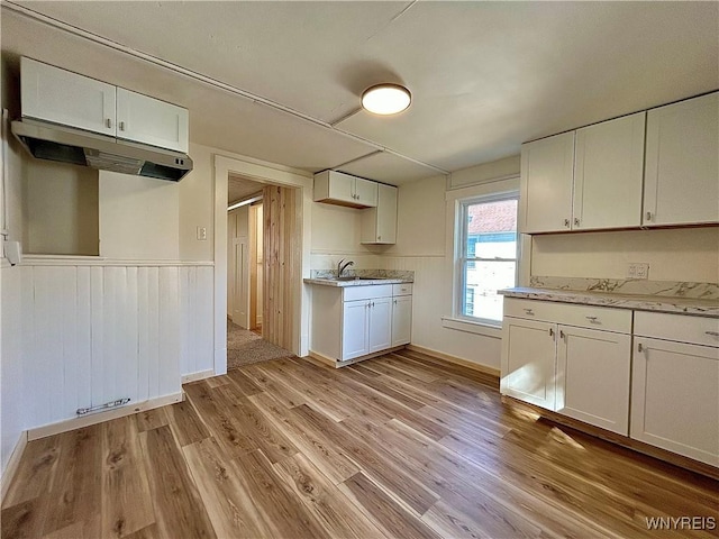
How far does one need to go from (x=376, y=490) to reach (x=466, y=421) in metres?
0.99

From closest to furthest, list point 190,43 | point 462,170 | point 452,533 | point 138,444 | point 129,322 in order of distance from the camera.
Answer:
1. point 452,533
2. point 190,43
3. point 138,444
4. point 129,322
5. point 462,170

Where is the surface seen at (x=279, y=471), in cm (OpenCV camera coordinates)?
(-45, 113, 165)

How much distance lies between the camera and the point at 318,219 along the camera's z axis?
12.7ft

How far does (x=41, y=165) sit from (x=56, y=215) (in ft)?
1.12

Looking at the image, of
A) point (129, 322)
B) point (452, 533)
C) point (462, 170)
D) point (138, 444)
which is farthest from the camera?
point (462, 170)

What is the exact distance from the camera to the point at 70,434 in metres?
1.95

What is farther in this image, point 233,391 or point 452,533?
point 233,391

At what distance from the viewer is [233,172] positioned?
3.09 meters

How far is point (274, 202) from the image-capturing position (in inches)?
163

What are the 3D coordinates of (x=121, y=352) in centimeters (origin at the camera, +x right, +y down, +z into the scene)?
(-175, 61, 218)

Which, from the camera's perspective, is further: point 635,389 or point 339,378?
point 339,378

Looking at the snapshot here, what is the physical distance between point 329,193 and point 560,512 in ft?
10.6

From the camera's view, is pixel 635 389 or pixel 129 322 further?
pixel 129 322

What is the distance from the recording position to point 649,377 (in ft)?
5.95

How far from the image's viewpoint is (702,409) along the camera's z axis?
1.66 meters

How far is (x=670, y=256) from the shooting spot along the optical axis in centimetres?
217

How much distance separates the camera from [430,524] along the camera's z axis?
1335 mm

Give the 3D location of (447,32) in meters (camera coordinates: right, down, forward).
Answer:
(0.43, -1.16, 1.43)

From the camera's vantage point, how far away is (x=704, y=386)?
1.65 meters

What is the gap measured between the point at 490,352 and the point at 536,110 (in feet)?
7.62

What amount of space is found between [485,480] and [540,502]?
0.26 metres

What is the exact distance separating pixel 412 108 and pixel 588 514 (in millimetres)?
2553
